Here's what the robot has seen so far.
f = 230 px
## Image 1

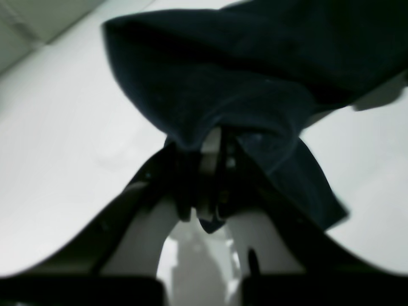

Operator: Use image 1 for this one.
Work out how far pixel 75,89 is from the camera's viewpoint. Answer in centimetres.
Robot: 37.9
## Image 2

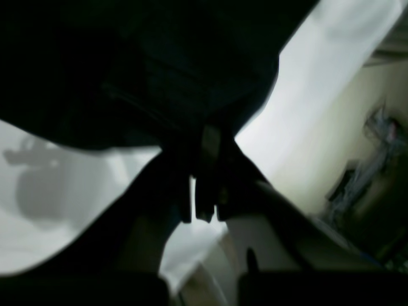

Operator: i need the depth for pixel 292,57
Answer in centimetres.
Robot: 24.4
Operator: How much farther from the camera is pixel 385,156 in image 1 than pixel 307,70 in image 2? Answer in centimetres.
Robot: 7.1
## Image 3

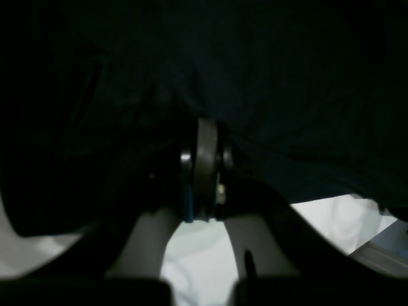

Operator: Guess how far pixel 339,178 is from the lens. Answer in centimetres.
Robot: 26.1
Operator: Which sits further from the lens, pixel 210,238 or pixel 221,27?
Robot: pixel 210,238
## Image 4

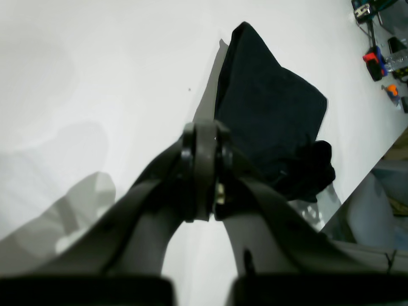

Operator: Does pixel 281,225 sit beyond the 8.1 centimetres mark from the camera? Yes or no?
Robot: No.
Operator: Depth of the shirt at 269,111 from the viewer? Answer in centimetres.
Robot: 35.3
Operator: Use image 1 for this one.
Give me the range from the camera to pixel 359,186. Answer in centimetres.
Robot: 32.3
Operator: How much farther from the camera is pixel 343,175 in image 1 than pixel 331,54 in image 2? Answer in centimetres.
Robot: 7.0
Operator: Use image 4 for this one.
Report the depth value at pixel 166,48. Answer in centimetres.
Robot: 27.2
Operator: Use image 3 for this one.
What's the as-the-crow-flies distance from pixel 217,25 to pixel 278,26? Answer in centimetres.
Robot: 5.3
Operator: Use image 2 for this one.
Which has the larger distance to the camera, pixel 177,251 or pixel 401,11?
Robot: pixel 177,251
